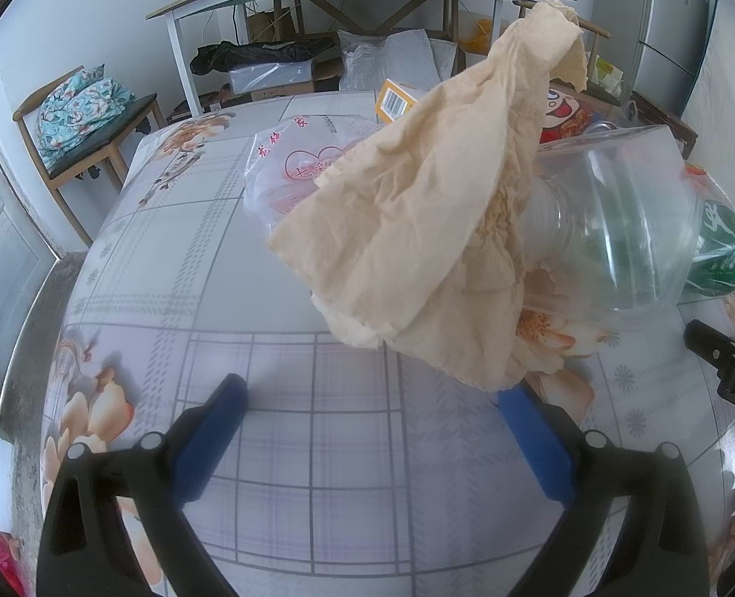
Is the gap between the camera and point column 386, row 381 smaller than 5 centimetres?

nope

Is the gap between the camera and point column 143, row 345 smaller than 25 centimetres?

yep

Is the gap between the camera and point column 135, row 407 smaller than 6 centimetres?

nope

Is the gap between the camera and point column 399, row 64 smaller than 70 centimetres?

nope

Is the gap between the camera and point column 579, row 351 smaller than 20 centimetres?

yep

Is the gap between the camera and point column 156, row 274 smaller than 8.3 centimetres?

nope

